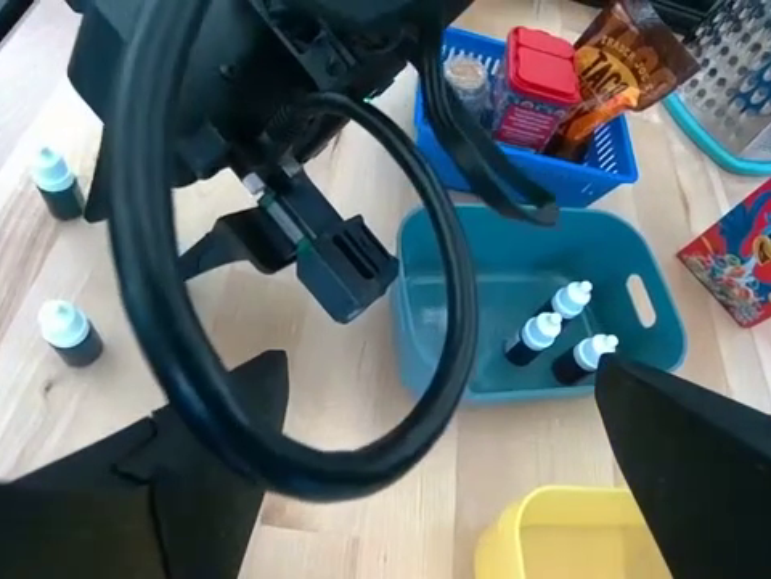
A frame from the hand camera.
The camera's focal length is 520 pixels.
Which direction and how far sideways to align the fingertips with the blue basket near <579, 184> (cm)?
right 10.9
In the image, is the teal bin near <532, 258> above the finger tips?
yes
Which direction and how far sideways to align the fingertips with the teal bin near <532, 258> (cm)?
right 7.4
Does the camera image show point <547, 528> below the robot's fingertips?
yes
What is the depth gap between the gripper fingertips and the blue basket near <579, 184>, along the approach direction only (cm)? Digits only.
25.2
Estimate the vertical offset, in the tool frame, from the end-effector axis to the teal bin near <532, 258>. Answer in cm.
down 4.5
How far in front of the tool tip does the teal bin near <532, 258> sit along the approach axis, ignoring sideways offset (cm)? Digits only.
22.2
